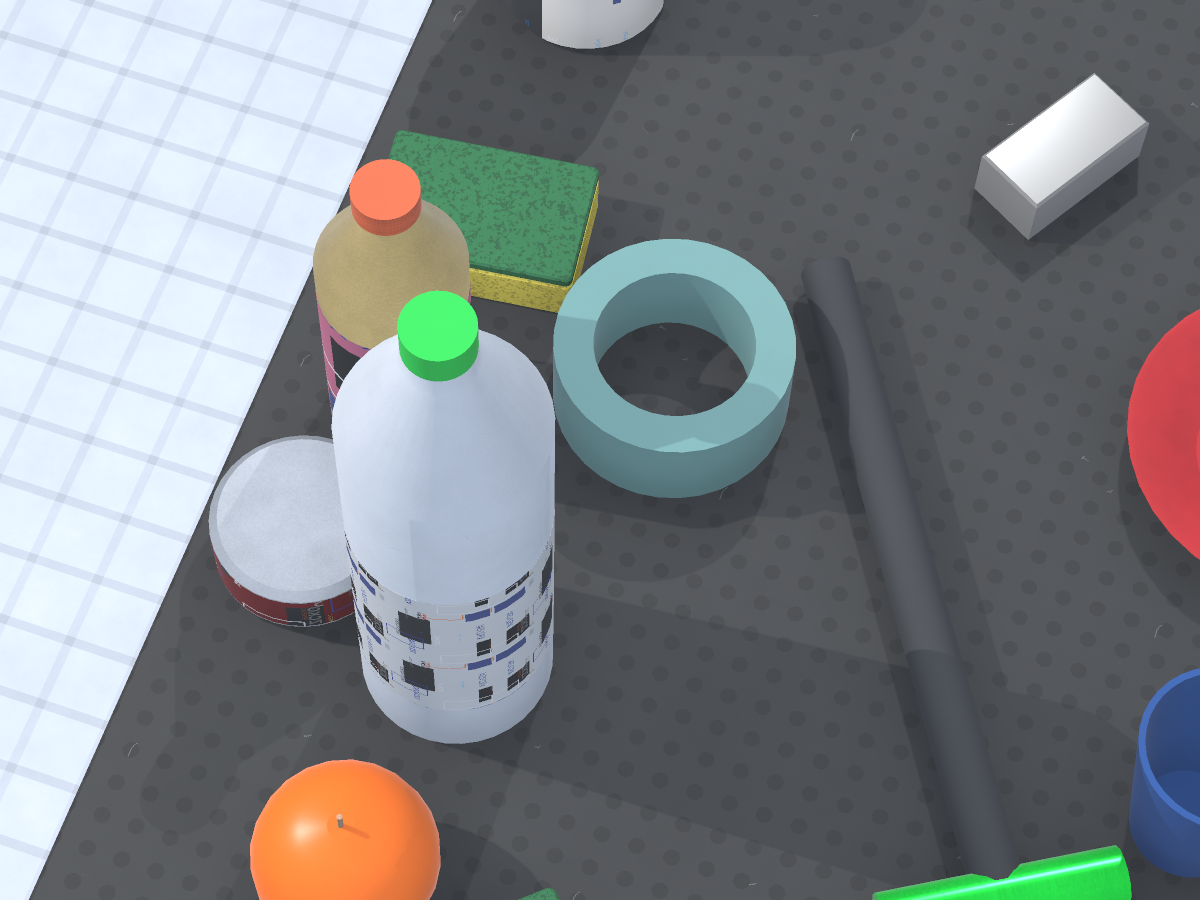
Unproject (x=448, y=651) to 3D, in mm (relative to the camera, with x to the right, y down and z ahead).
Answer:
(-64, 85, 1329)

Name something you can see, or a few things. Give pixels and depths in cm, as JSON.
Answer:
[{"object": "sponge", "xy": [509, 214], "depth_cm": 151.0}, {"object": "can", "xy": [284, 533], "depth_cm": 143.1}]

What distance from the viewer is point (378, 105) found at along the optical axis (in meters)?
2.438

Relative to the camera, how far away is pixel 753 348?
147.8 centimetres

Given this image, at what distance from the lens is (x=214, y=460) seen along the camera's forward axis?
7.536 feet

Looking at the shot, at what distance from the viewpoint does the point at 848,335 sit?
4.899ft

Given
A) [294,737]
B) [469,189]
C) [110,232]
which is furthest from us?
[110,232]

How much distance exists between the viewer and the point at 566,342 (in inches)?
57.61

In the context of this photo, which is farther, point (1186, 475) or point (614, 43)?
point (614, 43)

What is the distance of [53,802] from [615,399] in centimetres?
86.4

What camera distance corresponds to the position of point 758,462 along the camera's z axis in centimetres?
148.7

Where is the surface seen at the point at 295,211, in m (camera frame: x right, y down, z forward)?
(-0.232, -0.182, 2.393)

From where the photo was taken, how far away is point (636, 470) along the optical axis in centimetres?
146.1

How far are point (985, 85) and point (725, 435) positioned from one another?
268 millimetres

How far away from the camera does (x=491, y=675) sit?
136.1 cm

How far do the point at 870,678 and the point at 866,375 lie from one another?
0.146 metres

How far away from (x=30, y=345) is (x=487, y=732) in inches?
39.87

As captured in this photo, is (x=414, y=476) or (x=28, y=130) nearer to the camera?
(x=414, y=476)
